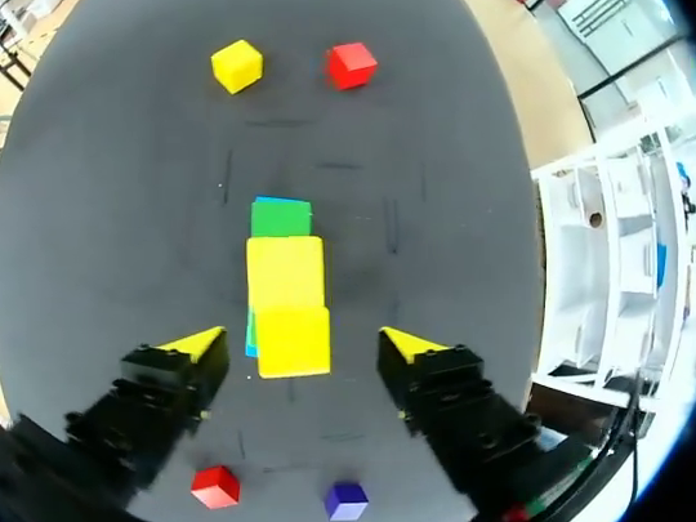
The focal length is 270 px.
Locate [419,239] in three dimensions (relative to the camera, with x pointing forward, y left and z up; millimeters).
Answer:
(226, -61, 18)

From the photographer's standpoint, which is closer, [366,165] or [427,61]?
[366,165]

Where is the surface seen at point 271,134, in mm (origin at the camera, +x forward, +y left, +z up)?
(192, 59, 99)

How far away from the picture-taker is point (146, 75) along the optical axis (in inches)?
6.14

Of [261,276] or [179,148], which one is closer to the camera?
[261,276]

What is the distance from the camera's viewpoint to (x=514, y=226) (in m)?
0.26

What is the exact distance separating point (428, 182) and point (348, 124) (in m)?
0.09

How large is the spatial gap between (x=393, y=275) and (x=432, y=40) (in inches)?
11.57

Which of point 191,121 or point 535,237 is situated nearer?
point 191,121

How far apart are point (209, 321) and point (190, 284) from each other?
0.03 meters

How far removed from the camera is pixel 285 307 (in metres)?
0.11

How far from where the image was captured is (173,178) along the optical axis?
169 mm

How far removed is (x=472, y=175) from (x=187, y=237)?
0.866 ft

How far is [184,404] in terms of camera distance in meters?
0.06

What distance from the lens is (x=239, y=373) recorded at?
0.18 meters

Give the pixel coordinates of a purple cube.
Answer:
(347, 500)

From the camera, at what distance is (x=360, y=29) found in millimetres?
219

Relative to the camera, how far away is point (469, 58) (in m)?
0.26
